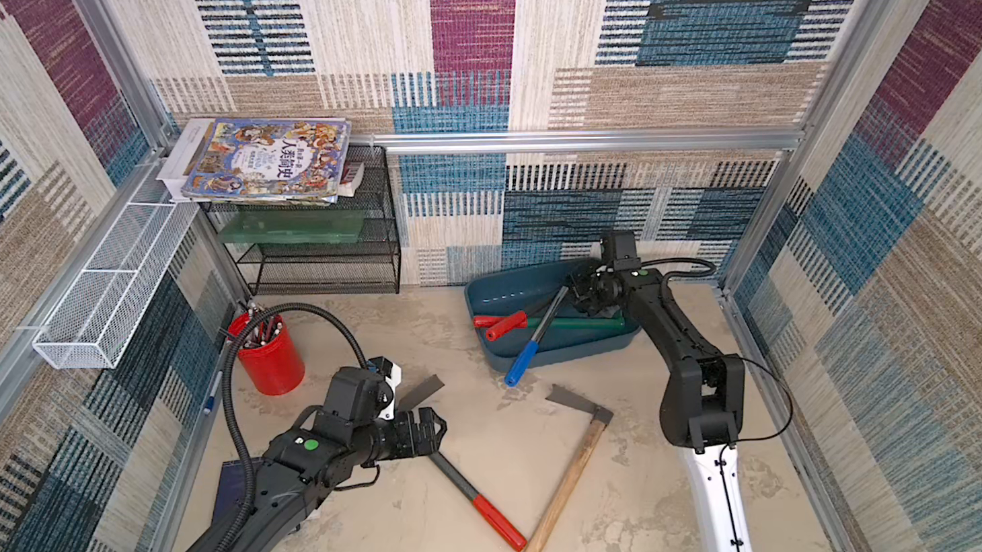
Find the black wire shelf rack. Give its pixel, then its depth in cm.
(370, 266), 122.3 cm
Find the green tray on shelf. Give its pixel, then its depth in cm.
(277, 226), 101.8 cm
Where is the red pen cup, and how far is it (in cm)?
(269, 354), 94.7 cm
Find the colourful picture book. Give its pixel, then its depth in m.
(293, 162), 0.812 m
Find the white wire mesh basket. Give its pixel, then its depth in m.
(116, 287), 0.764 m
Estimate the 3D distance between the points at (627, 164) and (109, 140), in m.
0.929
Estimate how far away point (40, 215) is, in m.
0.687
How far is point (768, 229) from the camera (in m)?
1.117
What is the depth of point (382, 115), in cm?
93.4
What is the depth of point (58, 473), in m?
0.713
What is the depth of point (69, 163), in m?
0.742
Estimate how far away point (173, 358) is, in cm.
99.3
